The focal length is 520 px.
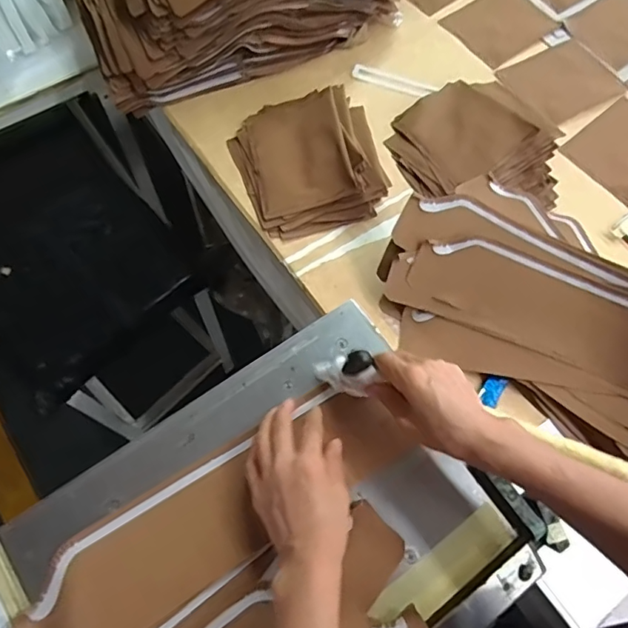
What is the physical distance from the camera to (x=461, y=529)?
0.492 m

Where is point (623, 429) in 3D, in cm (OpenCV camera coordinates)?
(36.6, 13.7, 61.9)

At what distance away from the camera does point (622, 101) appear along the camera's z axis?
90.8 cm

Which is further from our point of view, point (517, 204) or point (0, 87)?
point (0, 87)

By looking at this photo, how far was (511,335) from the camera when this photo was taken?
2.199ft

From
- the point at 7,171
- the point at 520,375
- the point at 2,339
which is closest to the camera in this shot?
the point at 520,375

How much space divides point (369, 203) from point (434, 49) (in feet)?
1.324

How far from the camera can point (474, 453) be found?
1.360ft

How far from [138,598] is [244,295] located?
685 mm

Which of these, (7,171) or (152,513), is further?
(7,171)

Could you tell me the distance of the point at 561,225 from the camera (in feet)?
2.424

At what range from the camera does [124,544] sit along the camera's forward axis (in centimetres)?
47.0

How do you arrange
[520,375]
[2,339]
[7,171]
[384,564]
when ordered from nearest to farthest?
[384,564] → [520,375] → [2,339] → [7,171]

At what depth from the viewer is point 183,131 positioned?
84.2 centimetres

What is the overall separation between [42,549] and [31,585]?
2.8 centimetres

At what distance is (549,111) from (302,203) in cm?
50.2

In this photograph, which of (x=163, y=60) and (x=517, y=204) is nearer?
(x=517, y=204)

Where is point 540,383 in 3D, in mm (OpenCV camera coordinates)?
(286, 87, 659)

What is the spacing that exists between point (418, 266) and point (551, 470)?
0.342m

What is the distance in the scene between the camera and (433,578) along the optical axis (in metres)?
0.466

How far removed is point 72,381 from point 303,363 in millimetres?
506

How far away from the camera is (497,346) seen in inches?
26.55

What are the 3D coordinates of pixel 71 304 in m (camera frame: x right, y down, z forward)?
(-0.424, -0.017, 0.913)
